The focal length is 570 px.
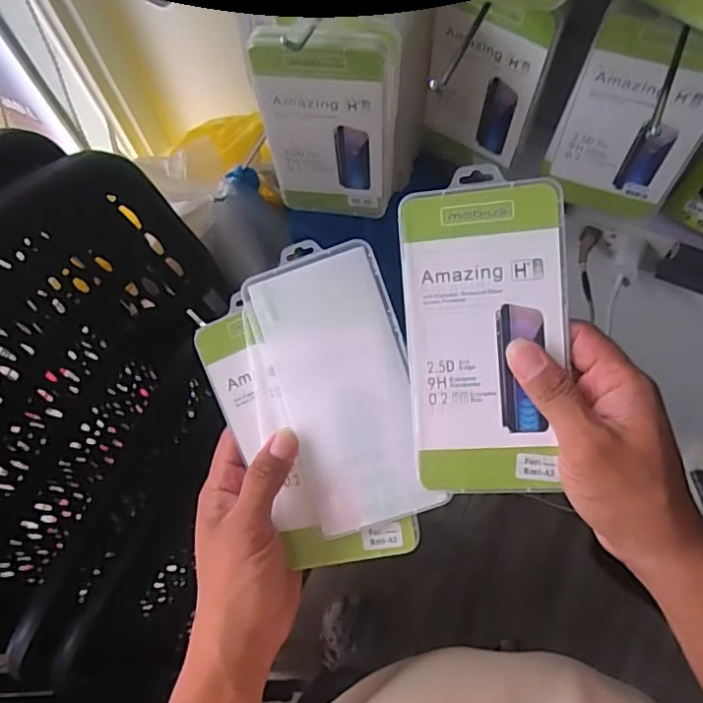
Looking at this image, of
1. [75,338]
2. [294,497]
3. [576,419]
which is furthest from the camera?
[75,338]

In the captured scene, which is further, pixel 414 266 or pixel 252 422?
pixel 252 422

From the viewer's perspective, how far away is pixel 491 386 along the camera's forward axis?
332mm

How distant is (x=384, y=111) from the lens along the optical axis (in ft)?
1.286

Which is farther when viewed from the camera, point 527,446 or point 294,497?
point 294,497

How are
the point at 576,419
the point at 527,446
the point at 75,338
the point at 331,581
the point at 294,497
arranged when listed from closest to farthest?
the point at 576,419 → the point at 527,446 → the point at 294,497 → the point at 75,338 → the point at 331,581

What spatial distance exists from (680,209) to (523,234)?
0.748ft

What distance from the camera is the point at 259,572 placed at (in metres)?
0.330

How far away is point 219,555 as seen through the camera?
34.0 cm

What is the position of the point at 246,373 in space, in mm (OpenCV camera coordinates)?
(-70, 15, 383)

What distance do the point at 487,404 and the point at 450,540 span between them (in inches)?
43.38

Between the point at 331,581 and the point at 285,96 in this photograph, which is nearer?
the point at 285,96

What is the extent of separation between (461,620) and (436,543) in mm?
172

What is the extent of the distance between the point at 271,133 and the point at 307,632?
3.645ft

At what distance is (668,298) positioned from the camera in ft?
3.010

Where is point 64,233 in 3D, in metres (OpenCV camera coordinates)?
(-0.282, -0.115, 0.562)

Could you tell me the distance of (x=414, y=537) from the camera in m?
0.357

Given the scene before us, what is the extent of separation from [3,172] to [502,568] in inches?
48.28

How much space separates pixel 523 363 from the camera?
0.317 m

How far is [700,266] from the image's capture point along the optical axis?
657 mm

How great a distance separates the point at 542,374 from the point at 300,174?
0.845 ft

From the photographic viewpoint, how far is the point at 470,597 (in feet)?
4.290

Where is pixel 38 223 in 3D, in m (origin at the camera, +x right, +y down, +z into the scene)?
(-0.293, -0.120, 0.537)
